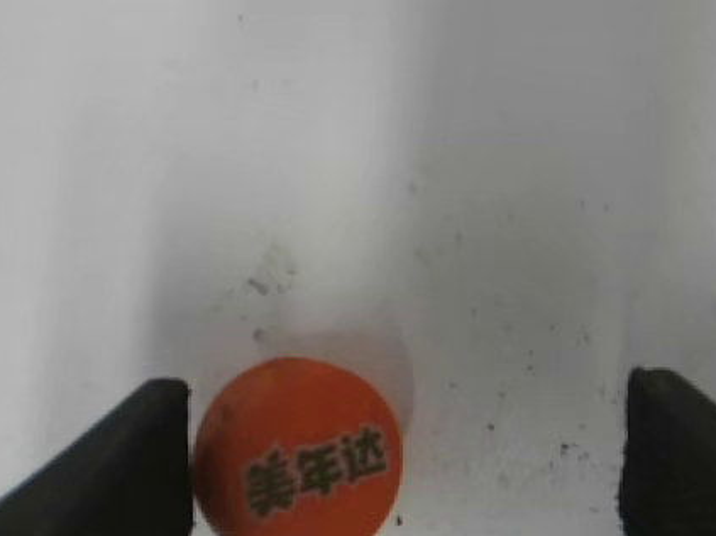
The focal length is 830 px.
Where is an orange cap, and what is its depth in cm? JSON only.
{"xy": [298, 452], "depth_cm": 11.7}
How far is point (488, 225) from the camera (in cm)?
12.9
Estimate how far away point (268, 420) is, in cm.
11.8
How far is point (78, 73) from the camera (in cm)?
13.1
